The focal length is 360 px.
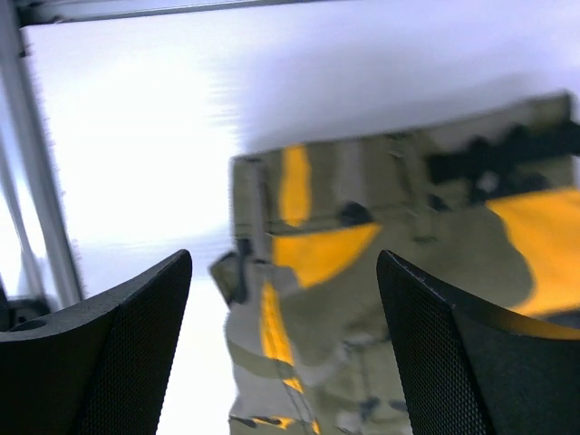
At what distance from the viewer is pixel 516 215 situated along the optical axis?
0.18 metres

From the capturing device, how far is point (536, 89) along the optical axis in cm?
21.8

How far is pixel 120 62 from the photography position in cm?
22.0

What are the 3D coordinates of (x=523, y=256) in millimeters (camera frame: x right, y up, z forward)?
(117, -18, 177)

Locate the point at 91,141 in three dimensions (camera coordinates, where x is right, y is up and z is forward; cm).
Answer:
(-13.1, 5.1, 23.3)

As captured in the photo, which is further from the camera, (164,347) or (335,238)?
(335,238)

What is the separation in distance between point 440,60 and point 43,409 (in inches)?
9.56

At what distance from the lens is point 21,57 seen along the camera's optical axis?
0.771 ft

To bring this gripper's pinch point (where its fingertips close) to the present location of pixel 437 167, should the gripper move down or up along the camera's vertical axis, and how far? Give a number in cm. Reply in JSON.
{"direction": "up", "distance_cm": 4.4}

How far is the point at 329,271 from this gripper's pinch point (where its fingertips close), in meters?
0.05

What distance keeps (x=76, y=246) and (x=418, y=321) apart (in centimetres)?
24.0

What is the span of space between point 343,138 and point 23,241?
0.24 m

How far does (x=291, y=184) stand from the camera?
0.19 metres

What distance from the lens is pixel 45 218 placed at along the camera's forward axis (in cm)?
25.2

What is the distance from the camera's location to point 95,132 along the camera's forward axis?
23.1 centimetres

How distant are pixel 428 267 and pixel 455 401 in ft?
0.33

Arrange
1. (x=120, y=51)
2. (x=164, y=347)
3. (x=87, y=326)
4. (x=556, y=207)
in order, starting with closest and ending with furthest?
1. (x=87, y=326)
2. (x=164, y=347)
3. (x=556, y=207)
4. (x=120, y=51)

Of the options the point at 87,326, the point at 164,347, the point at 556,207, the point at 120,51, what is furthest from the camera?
the point at 120,51

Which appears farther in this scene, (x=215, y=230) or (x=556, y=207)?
(x=215, y=230)

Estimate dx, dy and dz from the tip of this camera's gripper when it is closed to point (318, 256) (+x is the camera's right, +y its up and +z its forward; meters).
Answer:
(0.018, -0.001, 0.037)

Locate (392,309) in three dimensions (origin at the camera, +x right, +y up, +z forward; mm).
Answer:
(39, -34, 134)

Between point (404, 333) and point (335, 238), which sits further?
point (335, 238)

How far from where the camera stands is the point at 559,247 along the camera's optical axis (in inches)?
6.89

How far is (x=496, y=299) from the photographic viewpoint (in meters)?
0.18

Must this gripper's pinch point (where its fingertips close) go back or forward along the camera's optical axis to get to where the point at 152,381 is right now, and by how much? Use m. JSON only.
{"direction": "back", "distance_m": 0.039}

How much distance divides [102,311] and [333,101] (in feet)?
0.60

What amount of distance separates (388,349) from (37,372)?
6.54 inches
